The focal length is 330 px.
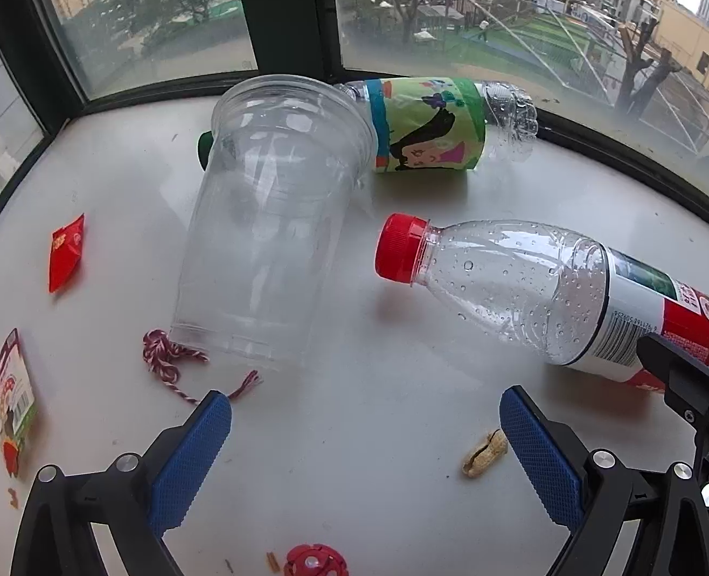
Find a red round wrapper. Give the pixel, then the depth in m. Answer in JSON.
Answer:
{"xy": [313, 568], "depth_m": 0.106}

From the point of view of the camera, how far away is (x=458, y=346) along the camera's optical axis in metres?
0.162

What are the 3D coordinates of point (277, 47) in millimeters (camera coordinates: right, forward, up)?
(-71, 237, 218)

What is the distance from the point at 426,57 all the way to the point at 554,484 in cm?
30.3

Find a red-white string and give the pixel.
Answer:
[168, 358]

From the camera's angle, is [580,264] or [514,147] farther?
[514,147]

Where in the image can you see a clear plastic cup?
(270, 217)

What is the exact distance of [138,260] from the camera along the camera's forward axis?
0.204 metres

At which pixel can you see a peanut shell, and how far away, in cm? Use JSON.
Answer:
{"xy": [484, 453], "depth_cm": 12.9}

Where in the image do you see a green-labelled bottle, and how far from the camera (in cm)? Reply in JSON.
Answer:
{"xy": [432, 126], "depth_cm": 17.1}

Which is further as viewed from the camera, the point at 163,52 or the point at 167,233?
the point at 163,52

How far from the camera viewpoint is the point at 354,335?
0.169m

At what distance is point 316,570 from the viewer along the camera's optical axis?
105 millimetres

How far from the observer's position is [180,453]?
0.236 feet

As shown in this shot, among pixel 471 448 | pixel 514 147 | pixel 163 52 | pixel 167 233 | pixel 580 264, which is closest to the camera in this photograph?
pixel 580 264

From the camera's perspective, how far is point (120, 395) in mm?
159

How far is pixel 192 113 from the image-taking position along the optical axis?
11.51 inches

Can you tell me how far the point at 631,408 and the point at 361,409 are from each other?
0.524 feet

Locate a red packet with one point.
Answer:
(64, 250)

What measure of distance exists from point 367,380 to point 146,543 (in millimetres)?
127

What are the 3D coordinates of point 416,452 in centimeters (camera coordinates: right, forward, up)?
(2.9, 13.9, -7.7)

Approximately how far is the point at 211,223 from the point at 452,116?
0.467 feet

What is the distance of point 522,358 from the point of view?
0.155 metres
